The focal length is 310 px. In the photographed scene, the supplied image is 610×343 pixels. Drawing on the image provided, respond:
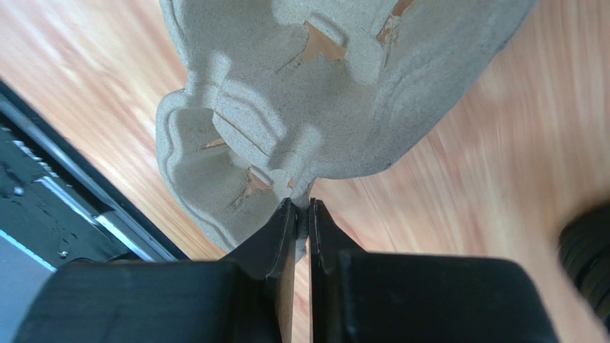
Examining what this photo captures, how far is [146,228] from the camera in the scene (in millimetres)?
300

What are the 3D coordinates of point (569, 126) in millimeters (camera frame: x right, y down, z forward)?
(170, -28, 192)

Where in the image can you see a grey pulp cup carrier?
(322, 93)

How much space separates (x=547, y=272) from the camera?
0.26 m

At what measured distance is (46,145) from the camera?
0.26m

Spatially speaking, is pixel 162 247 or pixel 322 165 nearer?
pixel 322 165

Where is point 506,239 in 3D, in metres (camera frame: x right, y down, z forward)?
(0.168, 0.057, 0.249)

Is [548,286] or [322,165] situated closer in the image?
[322,165]

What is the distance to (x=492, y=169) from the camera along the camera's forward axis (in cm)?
21.6

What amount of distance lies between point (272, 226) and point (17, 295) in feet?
1.53

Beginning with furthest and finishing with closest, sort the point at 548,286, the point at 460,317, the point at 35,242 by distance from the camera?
the point at 35,242
the point at 548,286
the point at 460,317

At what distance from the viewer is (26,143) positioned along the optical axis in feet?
0.84

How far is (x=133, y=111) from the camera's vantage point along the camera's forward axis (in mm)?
225

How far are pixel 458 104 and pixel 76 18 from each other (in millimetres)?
248

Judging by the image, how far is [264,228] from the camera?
0.10m

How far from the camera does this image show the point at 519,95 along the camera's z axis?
0.609 ft

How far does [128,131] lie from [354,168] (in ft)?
0.64
